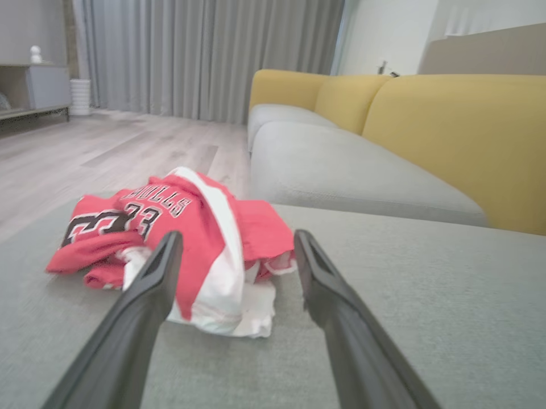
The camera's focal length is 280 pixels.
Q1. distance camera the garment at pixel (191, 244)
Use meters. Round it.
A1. 0.20

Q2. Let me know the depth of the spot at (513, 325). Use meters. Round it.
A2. 0.26

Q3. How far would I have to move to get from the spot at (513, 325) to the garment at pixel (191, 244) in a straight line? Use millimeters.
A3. 297

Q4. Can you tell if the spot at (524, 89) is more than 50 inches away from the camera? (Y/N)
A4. N.

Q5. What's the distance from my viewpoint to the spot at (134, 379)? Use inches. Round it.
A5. 2

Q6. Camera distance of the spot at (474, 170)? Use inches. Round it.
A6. 35

